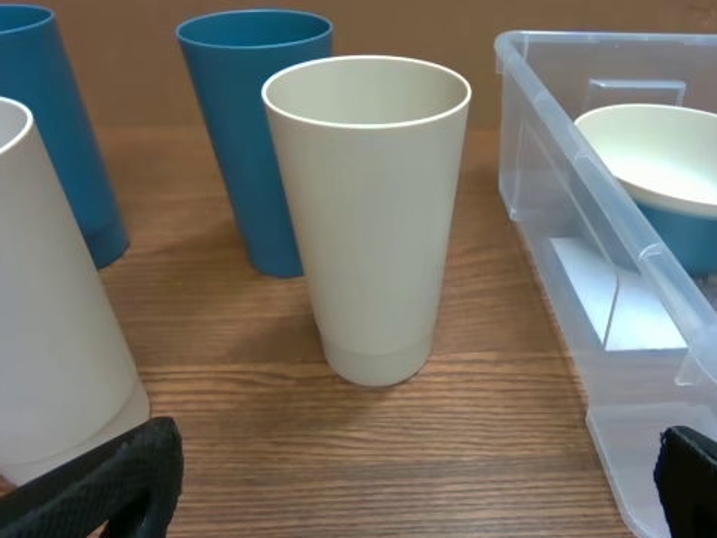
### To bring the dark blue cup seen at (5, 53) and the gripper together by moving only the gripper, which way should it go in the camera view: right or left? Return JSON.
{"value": "left"}

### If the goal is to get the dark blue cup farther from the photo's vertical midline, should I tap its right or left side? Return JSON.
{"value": "right"}

